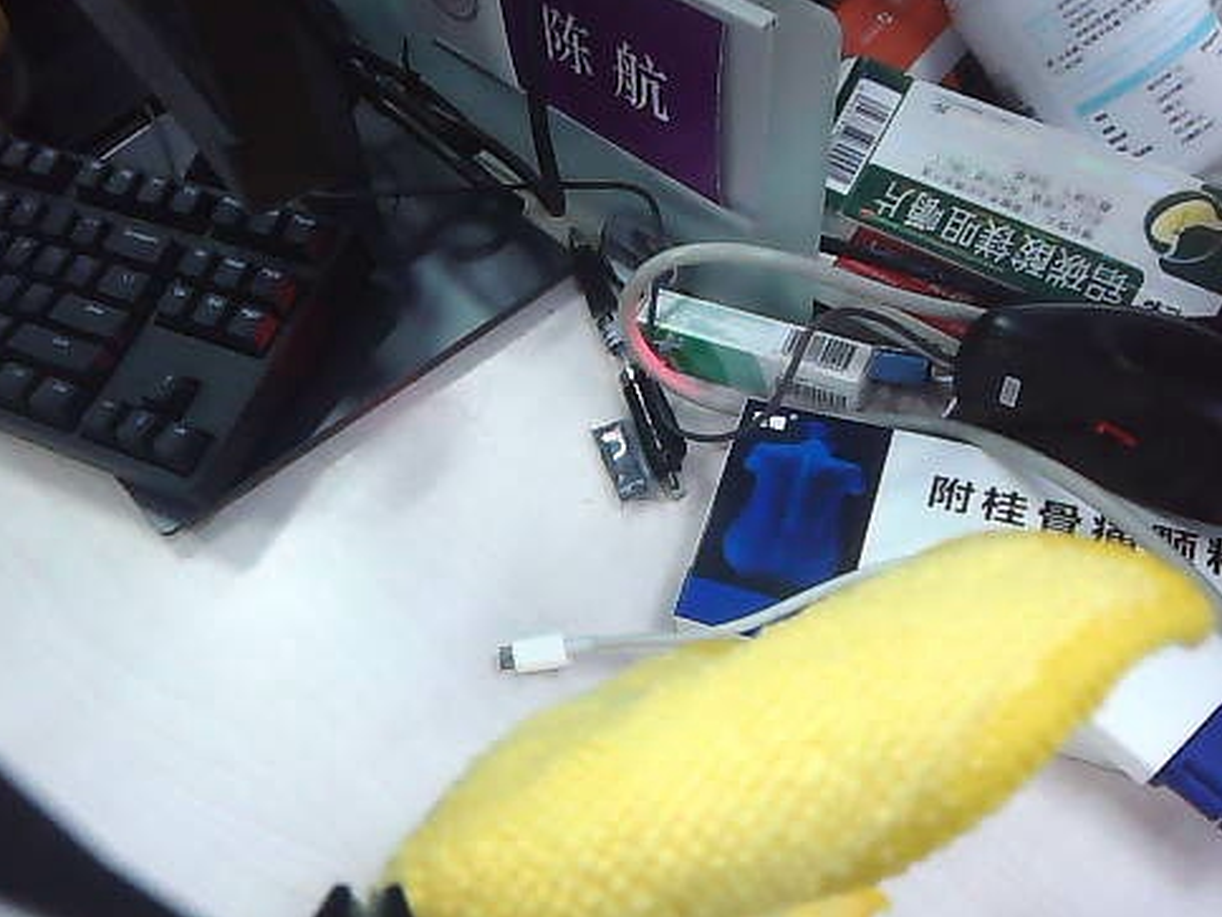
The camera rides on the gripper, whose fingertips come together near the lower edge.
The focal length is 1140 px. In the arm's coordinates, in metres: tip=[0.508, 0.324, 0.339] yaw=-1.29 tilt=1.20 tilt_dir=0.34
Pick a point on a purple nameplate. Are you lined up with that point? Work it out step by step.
Purple nameplate: at (632, 84)
Going straight down, the gripper lands: below the picture
Error right in the picture ≈ 0.034 m
Error up in the picture ≈ 0.331 m
Picture right, in the arm's axes = (cos(yaw), sin(yaw)) = (cos(-1.29), sin(-1.29)) = (0.277, -0.961)
Picture up, in the arm's axes = (-sin(yaw), cos(yaw)) = (0.961, 0.277)
Move = error right * picture right + error up * picture up = 0.034 * (0.277, -0.961) + 0.331 * (0.961, 0.277) = (0.328, 0.059) m
Goal = tip + move = (0.508, 0.324) + (0.328, 0.059) = (0.836, 0.383) m
Distance to move = sqrt(0.328^2 + 0.059^2) = 0.333 m
Lined up (within 0.02 m)? 0.333 >= 0.02, so no
